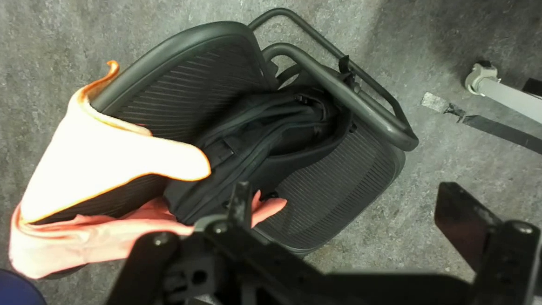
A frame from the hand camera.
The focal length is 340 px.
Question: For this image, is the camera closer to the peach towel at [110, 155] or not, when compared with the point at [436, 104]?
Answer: Yes

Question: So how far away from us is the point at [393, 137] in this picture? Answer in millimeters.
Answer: 675 millimeters

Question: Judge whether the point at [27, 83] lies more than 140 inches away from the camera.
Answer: No

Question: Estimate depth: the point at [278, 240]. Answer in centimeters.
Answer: 103.9 centimeters

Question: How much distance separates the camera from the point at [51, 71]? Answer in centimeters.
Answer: 142.3 centimeters

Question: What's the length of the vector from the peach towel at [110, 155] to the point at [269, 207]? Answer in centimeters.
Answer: 40.4 centimeters

